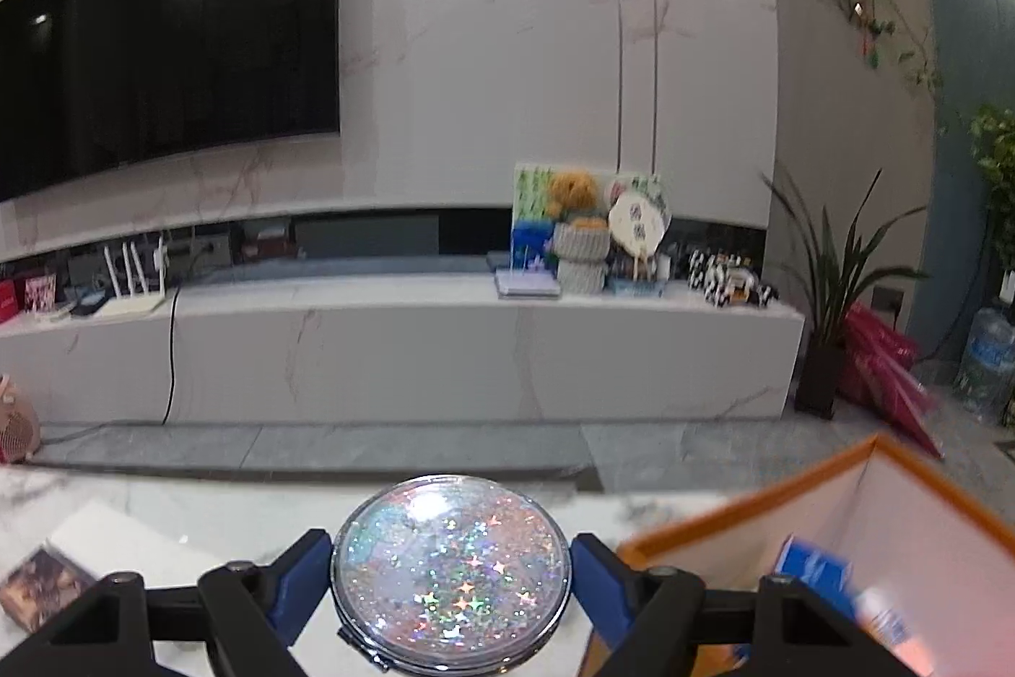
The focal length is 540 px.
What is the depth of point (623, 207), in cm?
124.5
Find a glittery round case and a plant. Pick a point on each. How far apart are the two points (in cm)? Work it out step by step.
Glittery round case: at (447, 571), depth ≈ 11.5 cm
Plant: at (832, 285), depth ≈ 121.4 cm
Offset across the image ≈ 113.3 cm
Depth offset = 121.4 - 11.5 = 109.9 cm
Total distance = √(offset across the image² + depth offset²) = √(113.3² + 109.9²) = 157.8 cm
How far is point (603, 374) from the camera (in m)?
1.275
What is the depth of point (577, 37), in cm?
111.3
